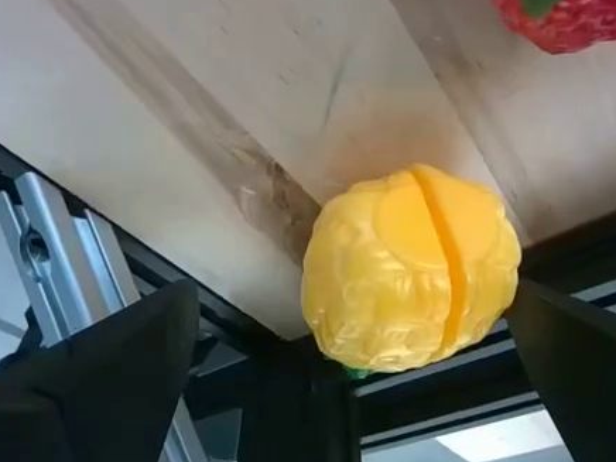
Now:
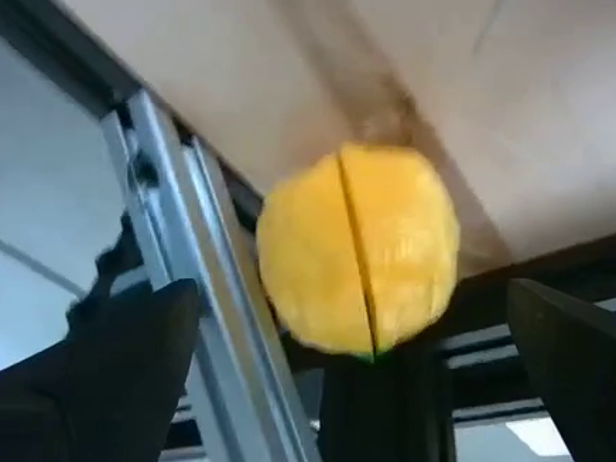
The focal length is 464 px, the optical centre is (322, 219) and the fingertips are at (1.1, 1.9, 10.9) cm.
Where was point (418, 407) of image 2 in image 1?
[323, 440]
